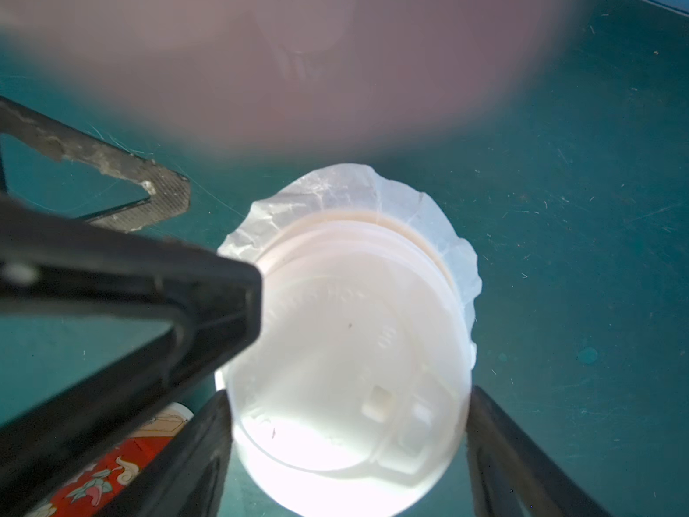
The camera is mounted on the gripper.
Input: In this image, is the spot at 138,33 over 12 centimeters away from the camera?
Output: yes
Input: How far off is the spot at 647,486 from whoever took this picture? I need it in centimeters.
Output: 32.3 centimeters
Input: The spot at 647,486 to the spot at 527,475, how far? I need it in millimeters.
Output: 419 millimeters
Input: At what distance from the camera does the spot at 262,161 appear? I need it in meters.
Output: 0.276 meters
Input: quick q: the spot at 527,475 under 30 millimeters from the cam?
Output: no
